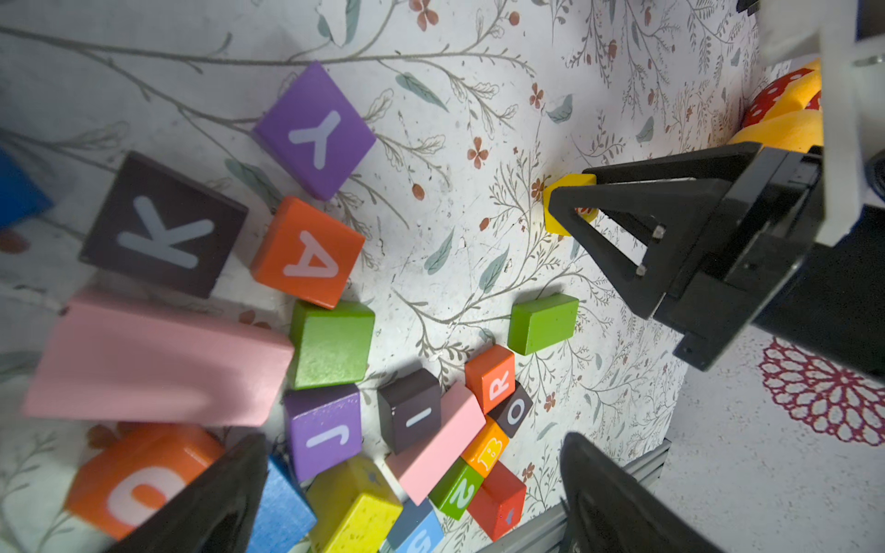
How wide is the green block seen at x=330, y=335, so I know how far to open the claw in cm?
3.0cm

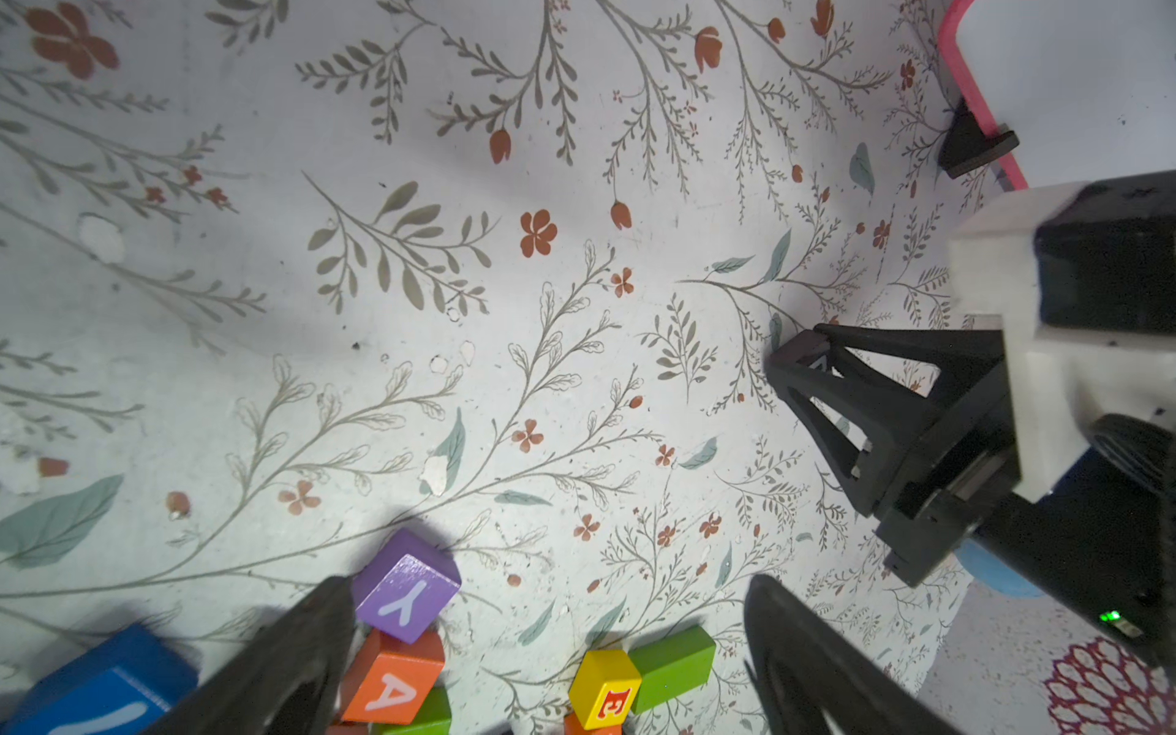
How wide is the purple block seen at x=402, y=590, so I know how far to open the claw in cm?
3.3cm

